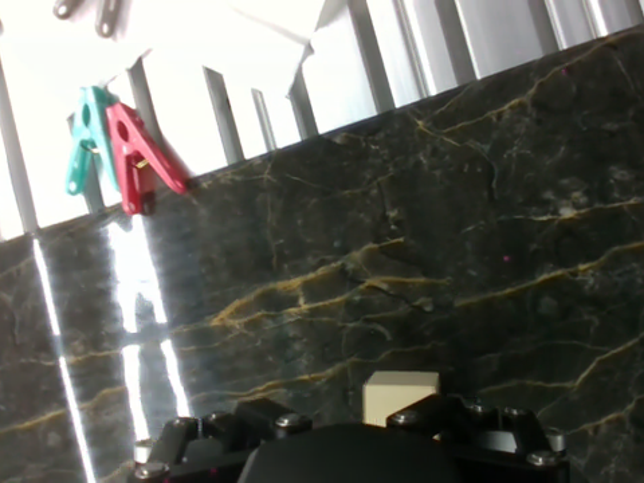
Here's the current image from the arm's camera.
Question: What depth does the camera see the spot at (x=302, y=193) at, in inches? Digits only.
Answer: 11.7

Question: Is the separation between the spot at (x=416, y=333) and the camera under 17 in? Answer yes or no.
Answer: Yes

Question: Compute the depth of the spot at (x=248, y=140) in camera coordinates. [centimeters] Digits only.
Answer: 30.5

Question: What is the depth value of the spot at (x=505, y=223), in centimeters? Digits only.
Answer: 27.4

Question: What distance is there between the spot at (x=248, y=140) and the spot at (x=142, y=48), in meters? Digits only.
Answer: 0.074

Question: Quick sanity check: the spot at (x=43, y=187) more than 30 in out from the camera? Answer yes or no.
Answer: No

